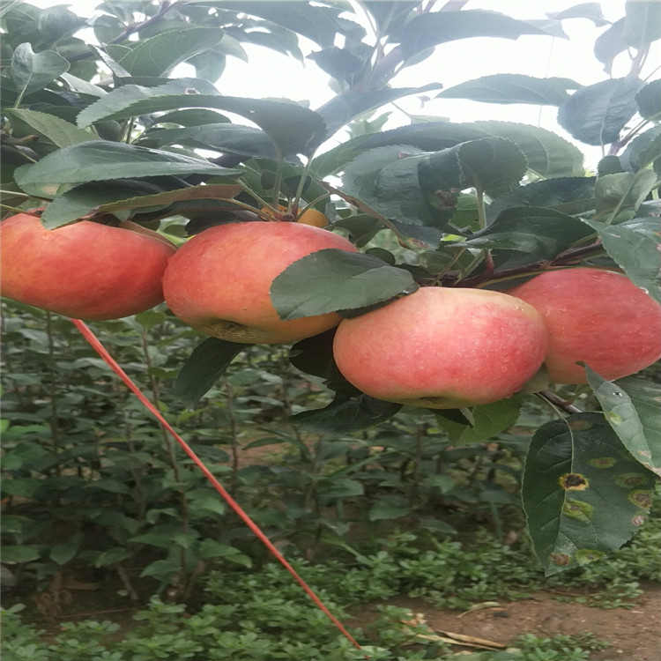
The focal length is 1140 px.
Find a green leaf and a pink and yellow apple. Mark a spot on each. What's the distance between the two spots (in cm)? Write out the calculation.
Green leaf: pixel (203, 94), depth ≈ 43.3 cm
Pink and yellow apple: pixel (442, 347), depth ≈ 42.9 cm
Offset across the image ≈ 13.2 cm
Depth offset = 43.3 - 42.9 = 0.4 cm
Total distance = √(offset across the image² + depth offset²) = √(13.2² + 0.4²) = 13.2 cm
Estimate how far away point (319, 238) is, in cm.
46.0
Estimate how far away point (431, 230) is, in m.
0.457
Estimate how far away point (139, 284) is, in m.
0.492
